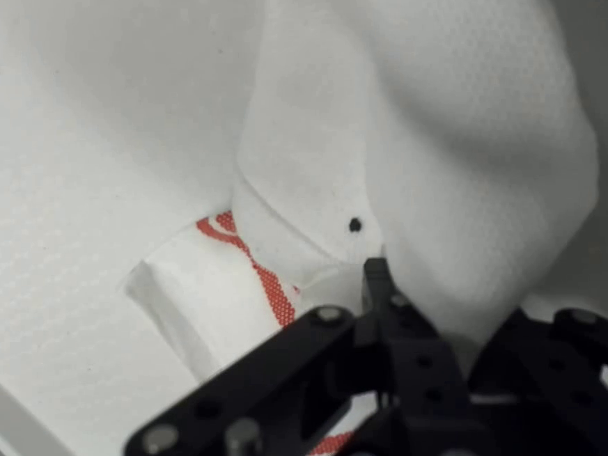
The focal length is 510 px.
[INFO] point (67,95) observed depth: 26.1 cm.
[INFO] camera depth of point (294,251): 18.8 cm.
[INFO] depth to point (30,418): 39.6 cm.
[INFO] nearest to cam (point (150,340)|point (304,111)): Point (304,111).
